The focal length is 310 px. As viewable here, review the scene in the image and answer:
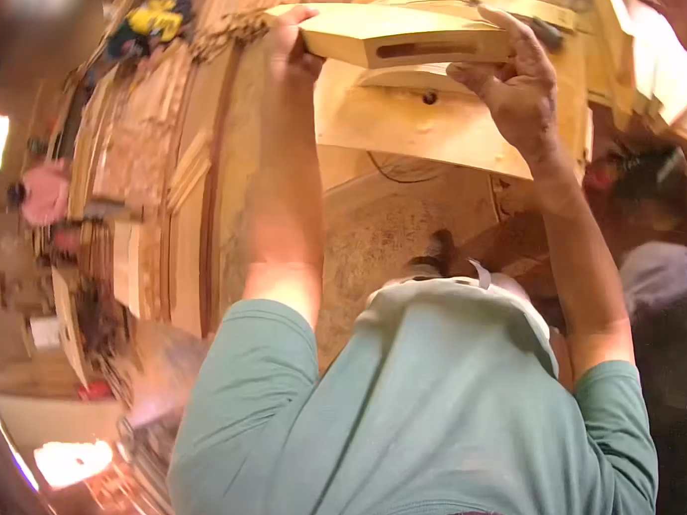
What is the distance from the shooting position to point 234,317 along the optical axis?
0.262 metres

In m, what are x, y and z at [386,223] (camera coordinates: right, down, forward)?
(0.201, -0.159, 1.433)

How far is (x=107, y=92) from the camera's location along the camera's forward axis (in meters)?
1.881

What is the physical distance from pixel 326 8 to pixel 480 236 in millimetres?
1212

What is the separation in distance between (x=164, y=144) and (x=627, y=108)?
2554mm

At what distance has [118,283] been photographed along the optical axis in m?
2.088

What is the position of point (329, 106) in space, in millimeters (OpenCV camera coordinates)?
(-38, -364, 675)

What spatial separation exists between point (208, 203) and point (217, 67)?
105.6 centimetres

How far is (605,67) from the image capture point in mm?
364

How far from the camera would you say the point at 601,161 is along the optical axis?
2.433 ft

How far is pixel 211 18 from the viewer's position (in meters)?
1.699

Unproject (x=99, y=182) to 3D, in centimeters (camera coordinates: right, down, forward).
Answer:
(-173.0, -50.0, 158.9)

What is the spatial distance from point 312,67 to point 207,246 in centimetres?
173.6

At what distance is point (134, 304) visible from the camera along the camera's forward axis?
190.9cm

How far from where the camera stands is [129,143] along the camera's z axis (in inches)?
65.37

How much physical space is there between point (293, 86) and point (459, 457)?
1.230 feet

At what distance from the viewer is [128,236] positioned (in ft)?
6.368
